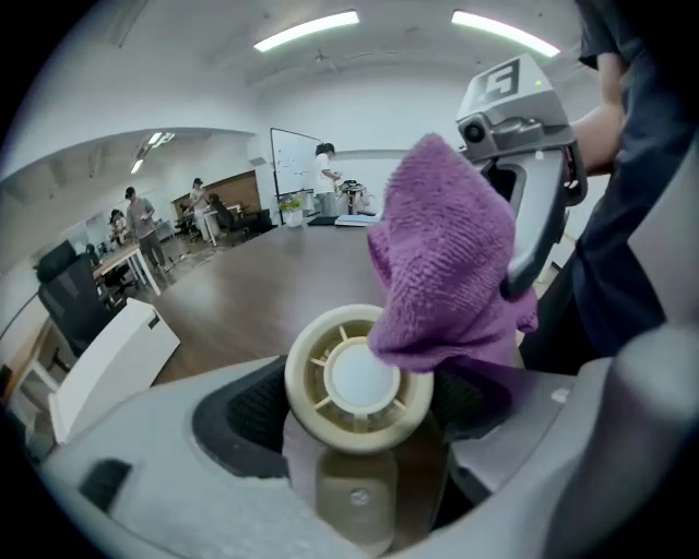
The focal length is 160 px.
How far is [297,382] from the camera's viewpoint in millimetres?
75

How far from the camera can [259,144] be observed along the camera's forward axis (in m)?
2.52

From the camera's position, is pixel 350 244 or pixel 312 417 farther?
pixel 350 244

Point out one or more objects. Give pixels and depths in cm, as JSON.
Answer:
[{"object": "small cream fan", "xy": [358, 380], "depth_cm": 7.7}]

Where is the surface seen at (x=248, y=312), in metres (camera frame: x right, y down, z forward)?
(-0.194, 0.066, 0.263)

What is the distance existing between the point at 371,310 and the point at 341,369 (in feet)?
0.13

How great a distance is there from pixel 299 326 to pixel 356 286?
136 mm

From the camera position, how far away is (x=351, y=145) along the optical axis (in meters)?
2.48

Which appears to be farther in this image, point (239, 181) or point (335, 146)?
point (239, 181)

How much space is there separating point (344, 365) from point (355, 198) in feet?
8.74

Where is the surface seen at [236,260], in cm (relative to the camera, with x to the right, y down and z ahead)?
(-37.7, -5.0, 45.3)

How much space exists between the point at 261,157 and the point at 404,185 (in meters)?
4.03

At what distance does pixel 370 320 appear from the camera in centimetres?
9.9

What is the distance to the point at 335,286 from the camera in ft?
1.08

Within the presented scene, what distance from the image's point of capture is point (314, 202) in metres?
2.72

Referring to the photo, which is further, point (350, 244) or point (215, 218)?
point (215, 218)

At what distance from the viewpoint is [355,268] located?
0.39 m

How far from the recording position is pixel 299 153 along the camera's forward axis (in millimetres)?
2109
